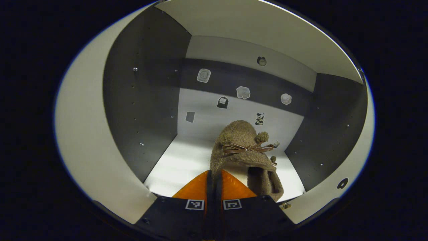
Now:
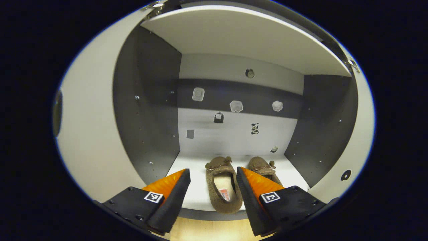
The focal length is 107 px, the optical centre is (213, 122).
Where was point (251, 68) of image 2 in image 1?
[263, 56]
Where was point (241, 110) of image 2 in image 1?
[248, 97]
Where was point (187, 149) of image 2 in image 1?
[185, 133]
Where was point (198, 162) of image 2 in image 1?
[196, 148]
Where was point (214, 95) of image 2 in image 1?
[221, 78]
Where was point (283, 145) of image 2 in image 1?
[285, 141]
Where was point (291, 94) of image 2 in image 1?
[302, 89]
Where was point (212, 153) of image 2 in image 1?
[212, 140]
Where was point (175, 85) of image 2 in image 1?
[180, 64]
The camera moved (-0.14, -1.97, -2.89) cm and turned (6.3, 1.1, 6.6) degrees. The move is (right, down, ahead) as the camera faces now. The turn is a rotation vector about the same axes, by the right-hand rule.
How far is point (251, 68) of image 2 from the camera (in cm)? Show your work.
Match in image 1: (263, 56)
Lens distortion: too large to triangulate
Depth ~ 31.8 cm
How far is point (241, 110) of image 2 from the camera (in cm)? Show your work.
Match in image 1: (248, 97)
Lens distortion: too large to triangulate
Depth ~ 38.2 cm
